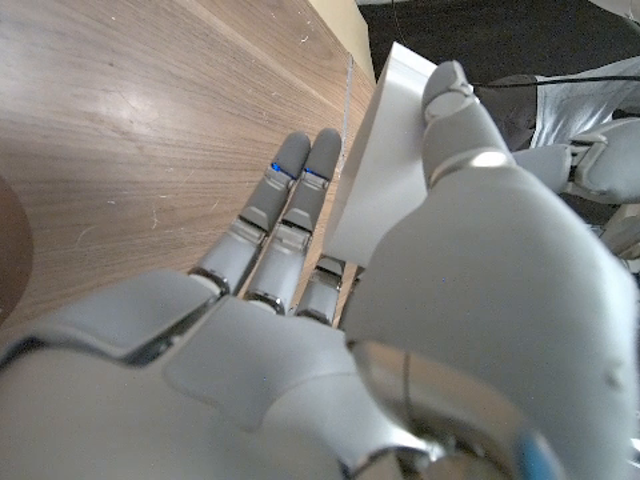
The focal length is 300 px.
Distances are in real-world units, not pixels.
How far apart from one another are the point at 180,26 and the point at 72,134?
0.129m

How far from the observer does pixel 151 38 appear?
25.1 cm

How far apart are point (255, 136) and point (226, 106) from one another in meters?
0.055

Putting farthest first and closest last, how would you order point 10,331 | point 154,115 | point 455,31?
point 455,31, point 154,115, point 10,331

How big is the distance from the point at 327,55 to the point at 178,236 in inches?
15.53

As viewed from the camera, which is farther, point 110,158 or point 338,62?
point 338,62

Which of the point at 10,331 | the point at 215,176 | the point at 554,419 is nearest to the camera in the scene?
the point at 554,419

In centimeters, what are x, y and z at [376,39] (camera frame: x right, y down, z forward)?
(35.0, -112.0, 183.2)

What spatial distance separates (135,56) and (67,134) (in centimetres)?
7.7

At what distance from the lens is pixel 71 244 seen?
219 millimetres

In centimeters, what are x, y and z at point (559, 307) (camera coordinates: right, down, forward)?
(3.9, 1.0, 4.6)

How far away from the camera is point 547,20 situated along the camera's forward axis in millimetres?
1443

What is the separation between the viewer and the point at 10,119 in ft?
0.608

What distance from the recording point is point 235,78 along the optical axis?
1.111 feet

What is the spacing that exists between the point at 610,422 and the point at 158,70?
320 mm

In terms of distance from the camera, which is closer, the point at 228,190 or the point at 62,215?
the point at 62,215

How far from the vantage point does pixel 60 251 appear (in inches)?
8.45

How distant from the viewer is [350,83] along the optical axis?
62.8cm

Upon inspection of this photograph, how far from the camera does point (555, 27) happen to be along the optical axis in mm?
1432

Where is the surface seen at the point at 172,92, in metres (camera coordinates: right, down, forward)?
(-0.128, -0.119, 0.273)

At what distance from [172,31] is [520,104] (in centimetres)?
110.7

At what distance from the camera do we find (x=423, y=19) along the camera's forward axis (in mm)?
1690

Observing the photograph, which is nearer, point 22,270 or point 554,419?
point 554,419
